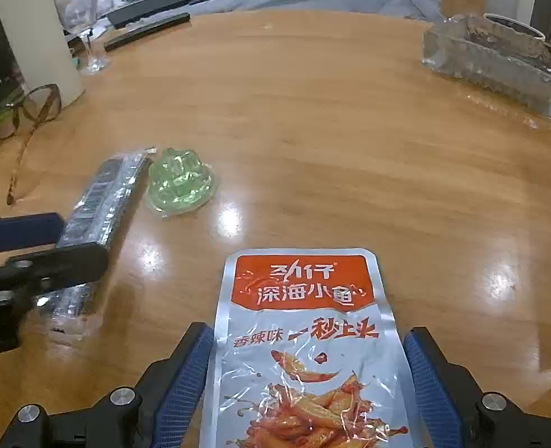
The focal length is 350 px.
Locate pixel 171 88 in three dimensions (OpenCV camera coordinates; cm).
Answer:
(-10.1, -13.0, 30.4)

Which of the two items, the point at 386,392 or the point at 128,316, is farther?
the point at 128,316

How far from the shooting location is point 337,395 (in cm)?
9.5

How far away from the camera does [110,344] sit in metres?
0.141

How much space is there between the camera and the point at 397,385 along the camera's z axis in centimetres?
9.7

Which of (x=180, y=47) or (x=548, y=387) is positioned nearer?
(x=548, y=387)

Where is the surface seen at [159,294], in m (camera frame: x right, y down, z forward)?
(-0.056, 0.033, 0.156)

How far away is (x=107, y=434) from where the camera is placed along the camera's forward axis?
2.35 inches

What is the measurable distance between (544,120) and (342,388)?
0.292 meters

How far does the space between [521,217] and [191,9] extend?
1.254 m

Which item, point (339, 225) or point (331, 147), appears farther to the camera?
point (331, 147)

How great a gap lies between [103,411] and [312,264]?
10.1 centimetres

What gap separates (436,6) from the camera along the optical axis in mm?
797

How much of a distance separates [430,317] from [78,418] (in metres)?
0.135

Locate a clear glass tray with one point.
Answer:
[502,69]

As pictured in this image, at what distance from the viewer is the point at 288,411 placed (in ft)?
0.305

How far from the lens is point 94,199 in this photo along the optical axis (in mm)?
190

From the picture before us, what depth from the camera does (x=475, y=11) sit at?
65.9 centimetres

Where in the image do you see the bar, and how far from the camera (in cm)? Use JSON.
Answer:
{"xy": [104, 209], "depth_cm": 18.3}
